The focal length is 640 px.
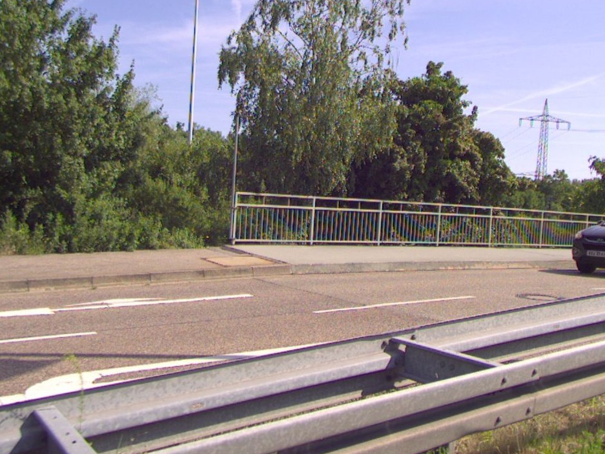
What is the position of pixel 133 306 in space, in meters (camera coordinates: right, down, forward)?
(-2.19, 0.98, 8.13)

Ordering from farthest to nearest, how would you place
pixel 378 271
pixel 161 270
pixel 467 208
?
pixel 467 208
pixel 378 271
pixel 161 270

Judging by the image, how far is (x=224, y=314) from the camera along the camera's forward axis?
24.8ft

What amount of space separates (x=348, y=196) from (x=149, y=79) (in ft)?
82.2

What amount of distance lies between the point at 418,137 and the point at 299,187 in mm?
4281

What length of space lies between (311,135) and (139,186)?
6.82 metres

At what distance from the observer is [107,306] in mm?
8102

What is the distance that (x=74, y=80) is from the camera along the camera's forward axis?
15637mm

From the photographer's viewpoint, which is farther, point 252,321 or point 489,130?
point 489,130

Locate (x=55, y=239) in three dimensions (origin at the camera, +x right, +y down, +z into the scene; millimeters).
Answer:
(-5138, 245, 12954)

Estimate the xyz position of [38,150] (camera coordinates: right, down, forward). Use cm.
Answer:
(-599, -167, 1403)

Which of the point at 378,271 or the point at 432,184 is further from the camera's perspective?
the point at 432,184

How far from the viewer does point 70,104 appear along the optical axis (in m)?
13.8

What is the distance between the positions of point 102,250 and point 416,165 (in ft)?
33.9

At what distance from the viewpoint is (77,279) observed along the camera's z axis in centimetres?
1008

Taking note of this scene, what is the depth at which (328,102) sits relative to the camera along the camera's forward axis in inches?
614

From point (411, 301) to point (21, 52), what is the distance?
10051 mm

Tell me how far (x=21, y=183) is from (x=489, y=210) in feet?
45.1

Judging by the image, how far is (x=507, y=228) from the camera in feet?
68.2

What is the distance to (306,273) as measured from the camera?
11.7 meters

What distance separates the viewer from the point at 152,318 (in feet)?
24.4

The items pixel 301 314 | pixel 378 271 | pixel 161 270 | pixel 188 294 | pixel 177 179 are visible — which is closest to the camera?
pixel 301 314

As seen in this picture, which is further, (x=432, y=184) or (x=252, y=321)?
(x=432, y=184)
